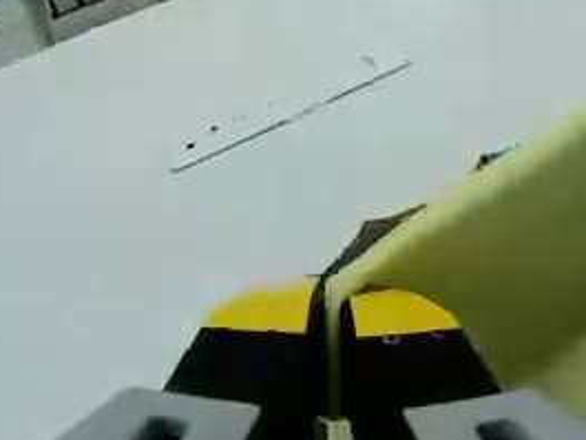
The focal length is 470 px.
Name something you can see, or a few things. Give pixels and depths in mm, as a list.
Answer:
- white table (38, 231): 404 mm

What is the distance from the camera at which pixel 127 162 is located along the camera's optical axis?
46.2 cm

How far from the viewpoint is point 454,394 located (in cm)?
7.4

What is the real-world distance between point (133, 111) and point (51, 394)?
0.368 metres

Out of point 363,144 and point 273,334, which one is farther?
point 363,144

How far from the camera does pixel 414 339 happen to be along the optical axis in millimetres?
93

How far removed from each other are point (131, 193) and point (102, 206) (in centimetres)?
3.1

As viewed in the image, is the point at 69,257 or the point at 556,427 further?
the point at 69,257

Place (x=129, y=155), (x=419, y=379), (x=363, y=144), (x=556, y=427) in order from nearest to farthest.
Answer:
1. (x=556, y=427)
2. (x=419, y=379)
3. (x=363, y=144)
4. (x=129, y=155)

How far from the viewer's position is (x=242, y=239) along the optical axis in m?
0.355

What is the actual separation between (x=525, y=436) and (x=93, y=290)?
338 mm

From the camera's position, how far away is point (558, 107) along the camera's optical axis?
1.249ft

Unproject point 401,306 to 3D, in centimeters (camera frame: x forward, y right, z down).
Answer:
(10.7, 2.5, 2.1)

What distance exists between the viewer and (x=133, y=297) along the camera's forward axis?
1.086 feet

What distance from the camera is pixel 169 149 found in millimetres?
465

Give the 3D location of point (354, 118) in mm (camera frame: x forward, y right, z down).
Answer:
(441, 60, -98)

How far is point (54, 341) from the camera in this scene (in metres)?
0.309

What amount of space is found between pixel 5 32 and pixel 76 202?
1.832 m
